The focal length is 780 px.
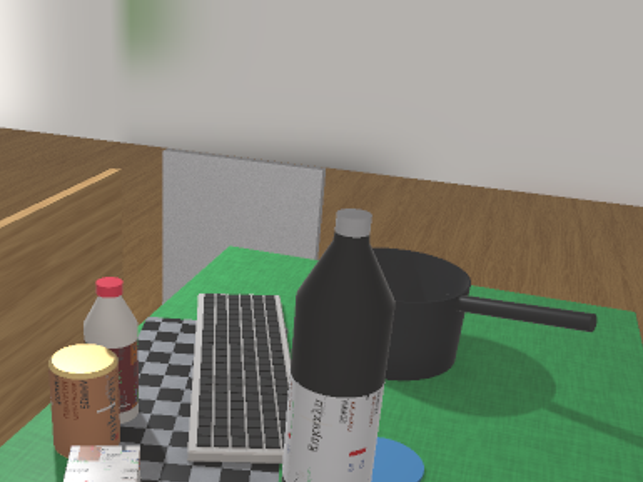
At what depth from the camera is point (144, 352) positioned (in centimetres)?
105.6

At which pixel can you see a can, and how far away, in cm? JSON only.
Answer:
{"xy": [84, 397], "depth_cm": 78.1}

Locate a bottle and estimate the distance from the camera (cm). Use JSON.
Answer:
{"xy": [336, 382], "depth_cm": 68.8}

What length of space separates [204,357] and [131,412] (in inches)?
6.11

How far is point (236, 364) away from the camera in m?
1.014

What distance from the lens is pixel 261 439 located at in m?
0.857

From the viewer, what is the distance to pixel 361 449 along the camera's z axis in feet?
2.368

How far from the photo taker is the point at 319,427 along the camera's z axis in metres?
0.706

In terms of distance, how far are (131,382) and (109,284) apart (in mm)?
121

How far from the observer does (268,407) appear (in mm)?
921

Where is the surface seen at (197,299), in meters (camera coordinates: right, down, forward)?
(-0.198, 0.094, 1.241)

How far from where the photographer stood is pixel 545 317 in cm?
96.8

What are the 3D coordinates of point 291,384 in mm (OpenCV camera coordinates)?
(-28, 134, 723)

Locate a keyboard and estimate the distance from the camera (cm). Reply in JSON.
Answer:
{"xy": [239, 381], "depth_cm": 97.4}

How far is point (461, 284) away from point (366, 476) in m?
0.444

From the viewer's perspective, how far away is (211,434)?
0.856 metres
